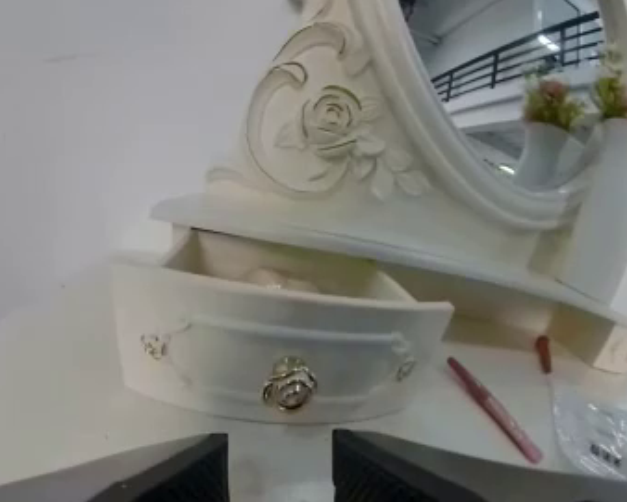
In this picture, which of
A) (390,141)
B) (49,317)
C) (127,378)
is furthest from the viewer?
(390,141)

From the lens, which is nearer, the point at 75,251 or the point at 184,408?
the point at 184,408

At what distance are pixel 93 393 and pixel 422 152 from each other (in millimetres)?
356

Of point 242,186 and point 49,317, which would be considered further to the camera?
point 242,186

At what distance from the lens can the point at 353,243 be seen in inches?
7.12

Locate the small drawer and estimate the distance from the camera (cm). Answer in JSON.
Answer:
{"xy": [230, 343], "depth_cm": 11.3}

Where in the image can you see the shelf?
[344, 230]

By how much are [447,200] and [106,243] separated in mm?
420

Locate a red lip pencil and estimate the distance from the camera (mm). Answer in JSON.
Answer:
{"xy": [490, 406], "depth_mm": 170}

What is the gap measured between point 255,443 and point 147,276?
94 millimetres

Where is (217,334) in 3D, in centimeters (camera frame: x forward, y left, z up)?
(11.1, 4.1, -3.5)

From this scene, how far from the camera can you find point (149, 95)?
0.874 ft

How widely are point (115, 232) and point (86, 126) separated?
13.4cm

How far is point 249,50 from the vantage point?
0.27 metres

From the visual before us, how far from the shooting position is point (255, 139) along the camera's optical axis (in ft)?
0.90

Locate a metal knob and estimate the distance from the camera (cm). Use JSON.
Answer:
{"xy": [292, 384], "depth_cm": 11.7}

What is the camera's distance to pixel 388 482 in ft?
0.18

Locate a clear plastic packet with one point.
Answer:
(596, 428)

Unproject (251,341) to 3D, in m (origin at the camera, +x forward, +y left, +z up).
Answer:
(0.113, 0.026, -0.039)

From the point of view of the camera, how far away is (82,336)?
0.15 meters

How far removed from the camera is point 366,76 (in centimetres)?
27.9

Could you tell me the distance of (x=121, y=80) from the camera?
258 mm
